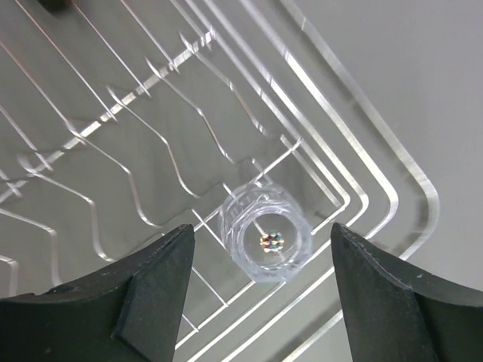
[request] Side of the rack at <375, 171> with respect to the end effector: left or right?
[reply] right
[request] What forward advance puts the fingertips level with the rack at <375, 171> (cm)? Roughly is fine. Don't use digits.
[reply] eleven centimetres
